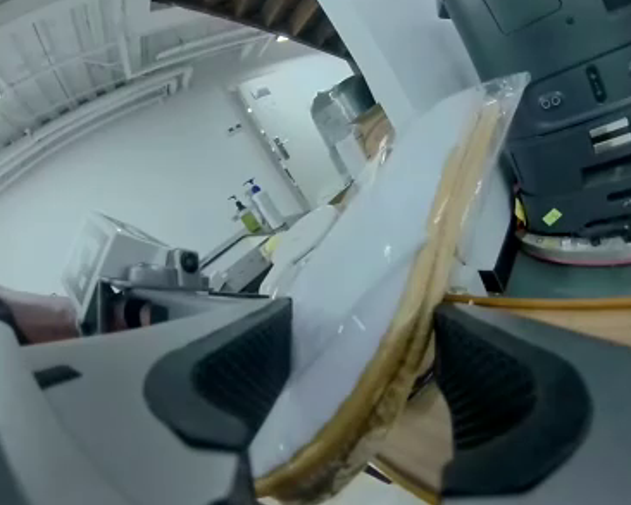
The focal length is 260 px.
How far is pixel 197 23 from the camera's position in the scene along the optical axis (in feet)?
6.147

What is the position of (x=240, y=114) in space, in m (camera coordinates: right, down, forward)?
(-1.029, -1.705, 3.048)

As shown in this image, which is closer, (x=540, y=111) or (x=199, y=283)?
(x=199, y=283)

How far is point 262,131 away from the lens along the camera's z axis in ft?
10.430

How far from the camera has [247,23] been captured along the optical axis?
5.572 feet

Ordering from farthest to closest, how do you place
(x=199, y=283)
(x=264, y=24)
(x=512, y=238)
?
1. (x=264, y=24)
2. (x=512, y=238)
3. (x=199, y=283)

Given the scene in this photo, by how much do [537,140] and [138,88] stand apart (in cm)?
321.7

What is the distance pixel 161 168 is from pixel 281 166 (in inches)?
57.22

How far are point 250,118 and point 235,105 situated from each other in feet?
0.844

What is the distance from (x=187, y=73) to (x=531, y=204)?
3351 millimetres

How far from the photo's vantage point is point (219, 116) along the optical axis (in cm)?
294.1

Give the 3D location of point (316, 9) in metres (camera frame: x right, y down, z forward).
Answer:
(-0.086, -1.952, 1.560)

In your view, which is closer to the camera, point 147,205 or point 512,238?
point 512,238

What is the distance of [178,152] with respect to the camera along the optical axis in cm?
276.8

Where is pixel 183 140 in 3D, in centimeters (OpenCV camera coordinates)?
(-158.6, -121.0, 278.0)

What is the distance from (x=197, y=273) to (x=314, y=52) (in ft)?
14.486

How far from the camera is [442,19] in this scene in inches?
25.37

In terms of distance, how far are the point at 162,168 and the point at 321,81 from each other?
8.348 ft

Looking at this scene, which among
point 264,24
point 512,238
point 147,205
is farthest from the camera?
point 147,205

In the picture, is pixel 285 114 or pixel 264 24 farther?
pixel 285 114

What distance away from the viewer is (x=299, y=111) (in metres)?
3.348

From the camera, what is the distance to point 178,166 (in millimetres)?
2785

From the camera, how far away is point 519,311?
318 millimetres
